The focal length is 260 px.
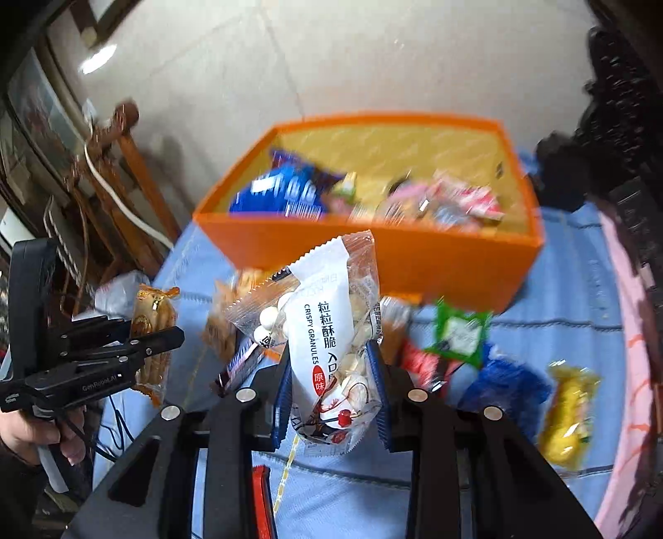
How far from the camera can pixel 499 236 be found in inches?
5.38

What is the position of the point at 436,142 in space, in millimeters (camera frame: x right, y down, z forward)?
(139, -187, 287)

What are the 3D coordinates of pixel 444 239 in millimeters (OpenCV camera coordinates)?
(73, -27, 154)

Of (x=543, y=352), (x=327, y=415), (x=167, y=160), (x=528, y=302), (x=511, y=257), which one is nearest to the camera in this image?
(x=327, y=415)

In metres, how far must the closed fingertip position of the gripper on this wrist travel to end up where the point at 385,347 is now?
0.104

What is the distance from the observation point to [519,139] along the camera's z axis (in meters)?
0.277

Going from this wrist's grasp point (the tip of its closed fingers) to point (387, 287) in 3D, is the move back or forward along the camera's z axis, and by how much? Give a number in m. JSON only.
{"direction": "forward", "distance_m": 0.100}

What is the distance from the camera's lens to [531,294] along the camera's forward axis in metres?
0.222

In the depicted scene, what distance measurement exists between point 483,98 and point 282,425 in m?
0.430

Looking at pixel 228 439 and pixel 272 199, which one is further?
pixel 272 199

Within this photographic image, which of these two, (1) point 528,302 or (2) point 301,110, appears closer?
(1) point 528,302

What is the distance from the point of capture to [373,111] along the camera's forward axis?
1.103 ft

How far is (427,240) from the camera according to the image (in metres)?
0.160

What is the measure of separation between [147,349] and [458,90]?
46.8cm

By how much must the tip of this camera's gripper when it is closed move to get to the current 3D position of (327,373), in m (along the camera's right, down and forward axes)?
(-0.003, -0.001, -0.035)

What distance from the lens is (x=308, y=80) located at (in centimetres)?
30.9

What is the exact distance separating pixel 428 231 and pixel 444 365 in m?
0.120

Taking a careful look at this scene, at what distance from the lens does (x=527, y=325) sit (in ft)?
0.682

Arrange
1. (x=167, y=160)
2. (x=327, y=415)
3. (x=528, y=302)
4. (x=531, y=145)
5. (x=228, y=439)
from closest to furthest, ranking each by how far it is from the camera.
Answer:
(x=228, y=439), (x=327, y=415), (x=528, y=302), (x=531, y=145), (x=167, y=160)

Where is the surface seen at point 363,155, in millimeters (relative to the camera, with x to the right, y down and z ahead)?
(46, -188, 347)

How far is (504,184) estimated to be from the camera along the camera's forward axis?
24.1cm

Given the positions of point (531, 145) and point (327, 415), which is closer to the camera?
point (327, 415)

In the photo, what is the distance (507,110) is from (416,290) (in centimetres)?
32.4

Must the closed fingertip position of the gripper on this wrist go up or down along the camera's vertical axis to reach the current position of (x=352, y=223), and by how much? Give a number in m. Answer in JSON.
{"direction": "up", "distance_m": 0.077}

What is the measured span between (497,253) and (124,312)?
2.842 feet

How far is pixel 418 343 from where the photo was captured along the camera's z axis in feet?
0.766

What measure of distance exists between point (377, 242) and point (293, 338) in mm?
109
